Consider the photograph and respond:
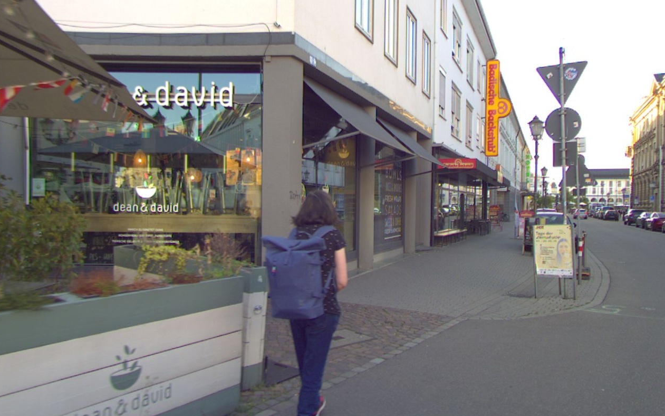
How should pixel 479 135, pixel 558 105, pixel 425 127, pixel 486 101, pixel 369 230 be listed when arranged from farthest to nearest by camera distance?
1. pixel 486 101
2. pixel 479 135
3. pixel 425 127
4. pixel 369 230
5. pixel 558 105

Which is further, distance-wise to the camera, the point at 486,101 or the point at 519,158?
the point at 519,158

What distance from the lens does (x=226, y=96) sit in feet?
29.0

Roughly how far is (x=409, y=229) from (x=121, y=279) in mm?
12464

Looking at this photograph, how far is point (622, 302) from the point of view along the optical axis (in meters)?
8.40

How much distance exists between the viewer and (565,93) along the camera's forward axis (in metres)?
9.58

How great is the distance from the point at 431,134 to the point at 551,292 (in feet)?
32.2

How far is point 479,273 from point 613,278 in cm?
277

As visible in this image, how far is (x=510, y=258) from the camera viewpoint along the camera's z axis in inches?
611

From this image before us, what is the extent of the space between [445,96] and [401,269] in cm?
1107

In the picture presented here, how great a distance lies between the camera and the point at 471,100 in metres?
27.9

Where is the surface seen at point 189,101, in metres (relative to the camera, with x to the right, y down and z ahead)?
(-2.49, -1.78, 8.98)

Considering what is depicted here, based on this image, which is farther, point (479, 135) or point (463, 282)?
point (479, 135)

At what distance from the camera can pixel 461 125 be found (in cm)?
2559

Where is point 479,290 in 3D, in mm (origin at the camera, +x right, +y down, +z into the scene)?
(2731, 1463, 9830)

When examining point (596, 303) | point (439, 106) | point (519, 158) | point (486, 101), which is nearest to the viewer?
point (596, 303)

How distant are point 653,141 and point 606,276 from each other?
268ft

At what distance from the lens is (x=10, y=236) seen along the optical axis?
5.31 meters

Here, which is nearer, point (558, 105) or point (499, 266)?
point (558, 105)

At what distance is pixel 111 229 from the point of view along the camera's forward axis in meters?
12.0

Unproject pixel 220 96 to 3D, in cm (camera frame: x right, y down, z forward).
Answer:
(-188, -181, 874)

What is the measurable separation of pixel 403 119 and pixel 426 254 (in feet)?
13.0

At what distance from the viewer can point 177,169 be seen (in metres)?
15.6
